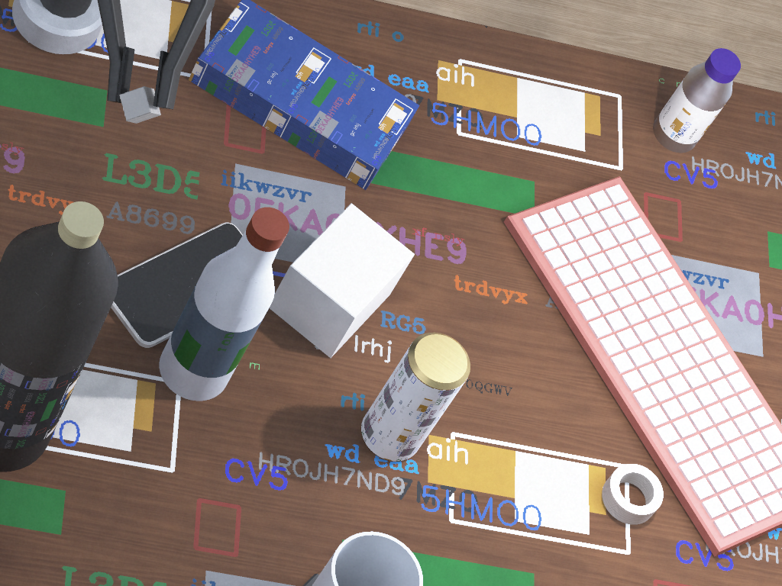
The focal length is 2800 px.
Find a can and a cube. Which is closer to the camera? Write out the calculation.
Can: at (415, 397), depth ≈ 225.6 cm
Cube: at (139, 104), depth ≈ 201.2 cm
Depths: 201.2 < 225.6
Answer: cube
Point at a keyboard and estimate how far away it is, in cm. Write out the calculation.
Pixel: (660, 359)
Endpoints: (563, 197), (772, 530)
Size in the image = √((772 − 563)² + (530 − 197)²) = 393 px
Actual size ≈ 35.8 cm
Distance from the camera = focal length × actual size / size in the image = 2800 × 35.8 / 393 = 255.1 cm
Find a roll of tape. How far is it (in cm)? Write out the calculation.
Pixel: (623, 506)
Endpoints: (611, 515), (653, 473)
Size in the image = √((653 − 611)² + (515 − 473)²) = 59 px
Actual size ≈ 5.3 cm
Distance from the camera = focal length × actual size / size in the image = 2800 × 5.3 / 59 = 251.5 cm
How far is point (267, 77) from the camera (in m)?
2.468
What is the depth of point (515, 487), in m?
2.372
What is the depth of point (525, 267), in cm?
249.5
